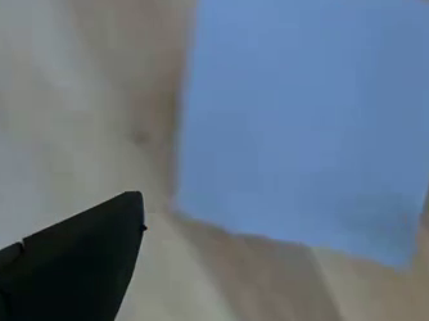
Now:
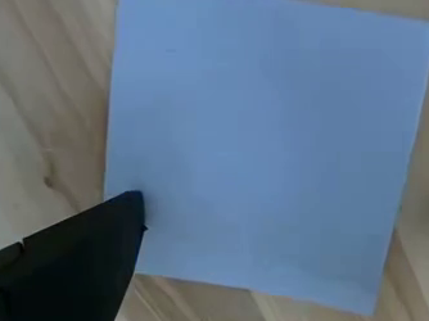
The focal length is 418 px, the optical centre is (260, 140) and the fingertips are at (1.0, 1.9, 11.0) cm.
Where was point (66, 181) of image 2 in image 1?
[153, 140]
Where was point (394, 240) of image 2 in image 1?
out of view
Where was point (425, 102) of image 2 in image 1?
out of view
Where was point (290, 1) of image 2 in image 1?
out of view
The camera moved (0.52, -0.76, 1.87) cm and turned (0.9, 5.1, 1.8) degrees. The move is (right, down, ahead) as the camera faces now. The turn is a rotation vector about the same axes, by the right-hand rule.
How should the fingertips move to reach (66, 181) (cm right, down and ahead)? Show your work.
Match in image 1: (153, 140)
Lens distortion: small
Corrected for the turn = (153, 140) rotated by (-0.9, -5.1, -1.8) degrees = (112, 151)
Disparity in x = 112 - 66 = 46 px
Pixels from centre = 112 - 260 = -148 px
Depth = (focal length · move right - pixels from centre · move ahead) / disparity = (418 · 0.52 - (-148) · 1.87) / 46 = (217.36 - (-276.76)) / 46 = 494.12 / 46 = 10.7 cm
Right of the camera = (x - centre x) · depth / focal length = (66 - 260) · 10.7 / 418 = -5.0 cm
Down from the camera = (y - centre y) · depth / focal length = (181 - 140) · 10.7 / 418 = 1.0 cm
Offset = (right, down, depth) - fingertips = (-5.0, 1.0, 10.7) - (1.0, 1.9, 11.0) = (-6.0, -0.9, -0.3) cm
Is that point where the fingertips would close? no
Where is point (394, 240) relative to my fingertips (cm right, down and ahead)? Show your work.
Match in image 1: out of view, so can't triangulate
Depth ≈ 11.1 cm
Right of the camera = (x - centre x) · depth / focal length = (394 - 260) · 11.1 / 418 = 3.6 cm
Down from the camera = (y - centre y) · depth / focal length = (240 - 140) · 11.1 / 418 = 2.7 cm
Offset = (right, down, depth) - fingertips = (3.6, 2.7, 11.1) - (1.0, 1.9, 11.0) = (2.6, 0.8, 0.1) cm
Is that point where the fingertips would close? maybe
